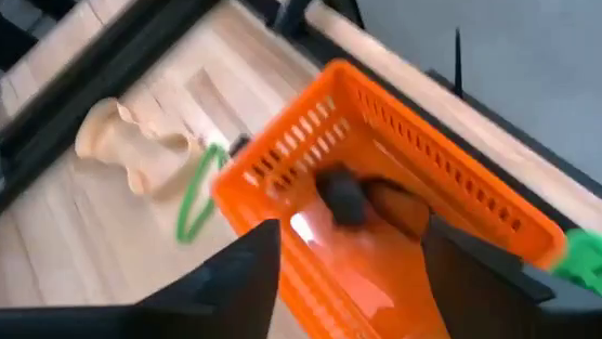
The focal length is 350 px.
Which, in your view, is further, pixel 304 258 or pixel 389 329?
pixel 304 258

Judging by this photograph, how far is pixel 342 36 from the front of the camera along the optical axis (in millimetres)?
282

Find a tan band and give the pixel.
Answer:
[122, 145]

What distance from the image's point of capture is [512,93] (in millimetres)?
1052

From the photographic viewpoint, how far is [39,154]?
1.190 ft

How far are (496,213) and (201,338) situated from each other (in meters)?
0.159

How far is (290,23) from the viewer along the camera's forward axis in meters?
0.279

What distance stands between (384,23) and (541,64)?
55.6cm

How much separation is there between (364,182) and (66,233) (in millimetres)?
279

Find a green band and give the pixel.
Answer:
[191,196]

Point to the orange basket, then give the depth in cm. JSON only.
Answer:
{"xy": [403, 194], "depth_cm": 22.0}

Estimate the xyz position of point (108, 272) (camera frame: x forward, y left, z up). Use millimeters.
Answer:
(297, 157, -85)

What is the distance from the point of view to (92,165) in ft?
1.147

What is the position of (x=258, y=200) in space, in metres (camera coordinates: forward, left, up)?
(0.239, 0.028, -0.021)

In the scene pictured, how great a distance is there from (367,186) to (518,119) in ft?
3.337

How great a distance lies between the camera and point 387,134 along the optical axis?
0.729 feet

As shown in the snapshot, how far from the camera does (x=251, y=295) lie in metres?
0.076

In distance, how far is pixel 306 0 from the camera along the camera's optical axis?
0.917ft

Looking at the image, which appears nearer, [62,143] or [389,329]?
[389,329]

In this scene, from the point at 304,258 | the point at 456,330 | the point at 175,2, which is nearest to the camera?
the point at 456,330
